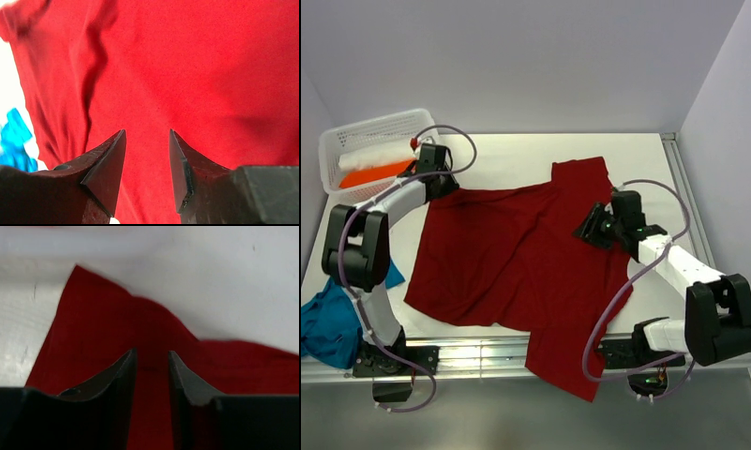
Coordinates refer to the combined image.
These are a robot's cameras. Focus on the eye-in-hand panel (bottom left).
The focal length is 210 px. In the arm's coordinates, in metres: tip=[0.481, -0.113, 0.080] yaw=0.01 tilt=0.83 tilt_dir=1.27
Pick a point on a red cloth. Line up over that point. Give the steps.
Red cloth: pixel (149, 339)
Where the gripper would land: (136, 341)
Error right in the image ≈ 0.013 m
Error up in the image ≈ 0.003 m
Image right, in the arm's axes = (cos(yaw), sin(yaw)) = (cos(0.01), sin(0.01)) = (1.000, 0.010)
Image up, in the arm's axes = (-sin(yaw), cos(yaw)) = (-0.010, 1.000)
Move = error right × image right + error up × image up = 0.013 × (1.000, 0.010) + 0.003 × (-0.010, 1.000) = (0.013, 0.003) m
New position = tip + move = (0.481, -0.113) + (0.013, 0.003) = (0.494, -0.110) m
Distance to move = √(0.013² + 0.003²) = 0.013 m
Lined up before the move (within 0.02 m)? 0.013 < 0.02, so yes
